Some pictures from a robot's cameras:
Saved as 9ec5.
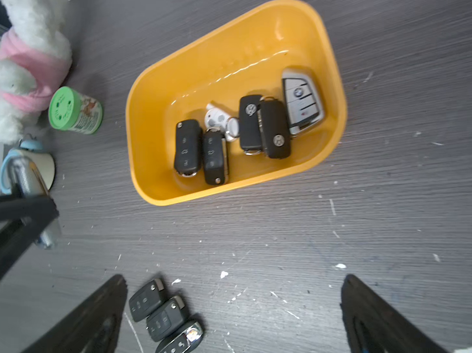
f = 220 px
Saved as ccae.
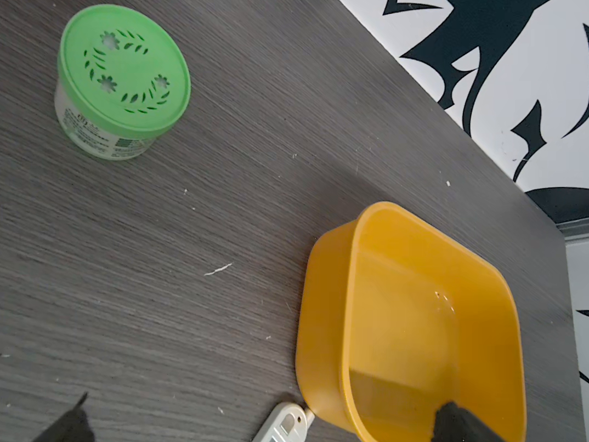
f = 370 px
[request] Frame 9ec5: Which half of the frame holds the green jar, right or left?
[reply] Left.
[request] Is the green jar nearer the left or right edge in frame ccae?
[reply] Left.
